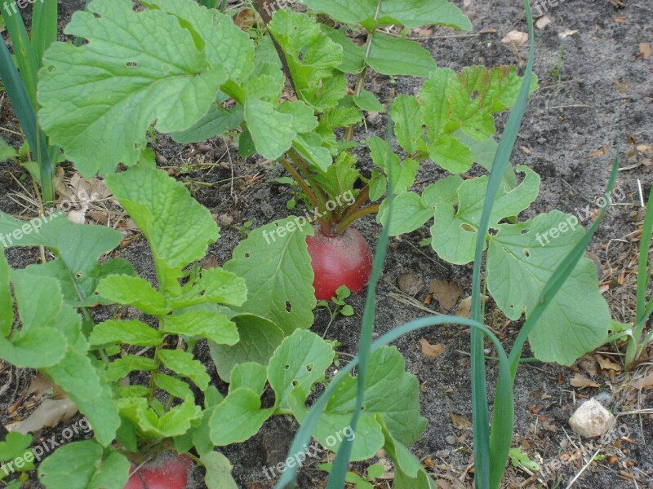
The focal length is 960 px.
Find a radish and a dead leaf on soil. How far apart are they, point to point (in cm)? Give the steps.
Radish: pixel (339, 262), depth ≈ 57.8 cm
Dead leaf on soil: pixel (48, 416), depth ≈ 52.5 cm
Difference in the image plane ≈ 18.0 cm
Depth difference = 57.8 − 52.5 = 5.3 cm
Distance = √(difference in the image plane² + depth difference²) = √(18.0² + 5.3²) = 18.8 cm
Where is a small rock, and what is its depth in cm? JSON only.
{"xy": [591, 420], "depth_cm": 53.4}
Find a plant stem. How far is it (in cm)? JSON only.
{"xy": [299, 181], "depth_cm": 57.0}
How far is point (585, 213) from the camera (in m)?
0.627
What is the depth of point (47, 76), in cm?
47.5
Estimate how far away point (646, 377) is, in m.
0.547
